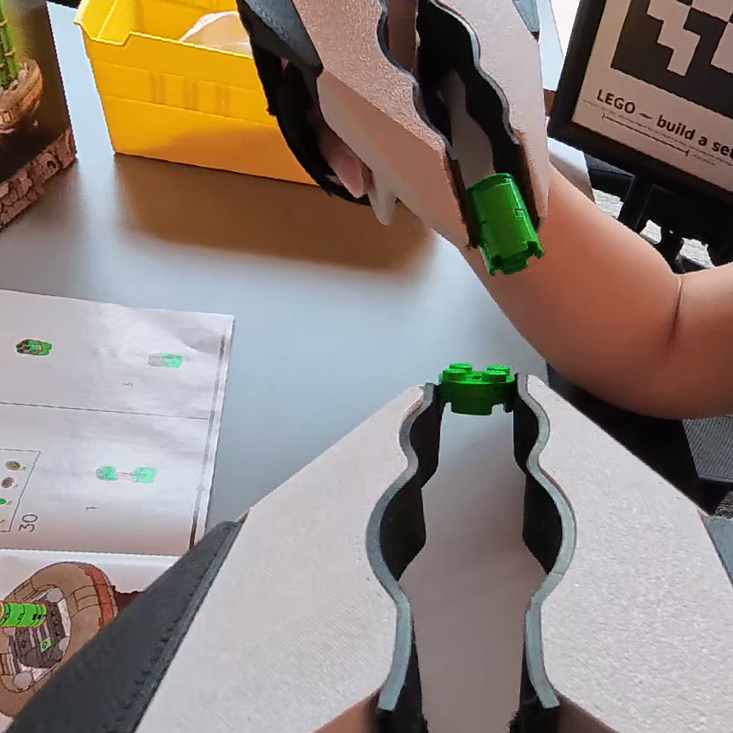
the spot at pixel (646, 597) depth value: 75 mm.
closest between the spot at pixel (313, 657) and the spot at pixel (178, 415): The spot at pixel (313, 657).
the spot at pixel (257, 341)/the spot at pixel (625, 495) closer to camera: The spot at pixel (625, 495).
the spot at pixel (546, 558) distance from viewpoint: 101 mm.
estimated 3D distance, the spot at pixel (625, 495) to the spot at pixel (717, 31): 698 mm.
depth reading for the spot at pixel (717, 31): 636 mm.
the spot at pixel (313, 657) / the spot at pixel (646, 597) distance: 39 mm.
